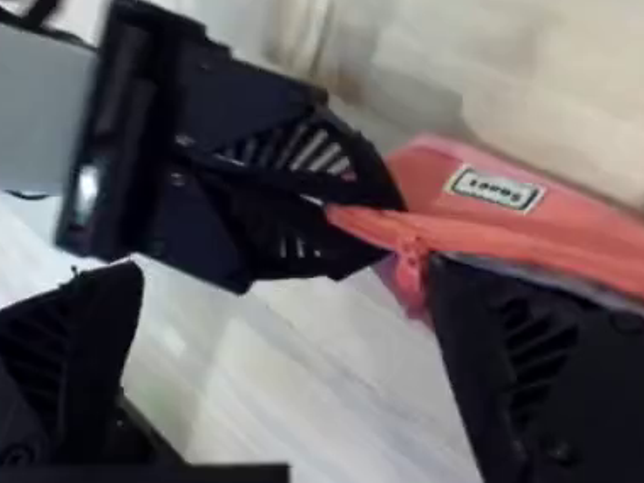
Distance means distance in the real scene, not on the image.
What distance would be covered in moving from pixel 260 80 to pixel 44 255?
1.303 feet

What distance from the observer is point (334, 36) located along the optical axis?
34.9 cm

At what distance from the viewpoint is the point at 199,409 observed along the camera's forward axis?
448 millimetres

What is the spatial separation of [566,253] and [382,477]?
195mm

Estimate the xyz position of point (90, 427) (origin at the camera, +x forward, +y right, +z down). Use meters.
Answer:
(0.130, -0.049, 0.040)

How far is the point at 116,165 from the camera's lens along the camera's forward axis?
0.226 metres

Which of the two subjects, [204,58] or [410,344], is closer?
[204,58]

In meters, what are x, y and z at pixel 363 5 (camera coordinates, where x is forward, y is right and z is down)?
(0.336, 0.022, -0.127)

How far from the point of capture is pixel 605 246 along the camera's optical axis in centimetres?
24.2

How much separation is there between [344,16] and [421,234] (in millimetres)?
166

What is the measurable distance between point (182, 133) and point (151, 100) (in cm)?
1.7

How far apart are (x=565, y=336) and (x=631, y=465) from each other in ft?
0.124

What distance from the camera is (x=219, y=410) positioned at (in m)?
0.437

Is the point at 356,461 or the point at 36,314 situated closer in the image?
the point at 36,314

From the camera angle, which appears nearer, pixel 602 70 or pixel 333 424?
pixel 602 70

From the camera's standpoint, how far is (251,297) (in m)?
0.409

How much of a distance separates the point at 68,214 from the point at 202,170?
54 millimetres

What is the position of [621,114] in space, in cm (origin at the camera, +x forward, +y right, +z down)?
(27.6, 12.8, -5.5)

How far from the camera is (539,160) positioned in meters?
0.297

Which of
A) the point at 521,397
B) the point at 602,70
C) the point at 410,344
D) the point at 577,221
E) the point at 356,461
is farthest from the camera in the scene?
the point at 356,461

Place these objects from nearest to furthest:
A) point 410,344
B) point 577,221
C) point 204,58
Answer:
point 204,58
point 577,221
point 410,344

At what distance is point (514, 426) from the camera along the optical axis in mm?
119

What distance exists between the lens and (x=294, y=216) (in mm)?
247
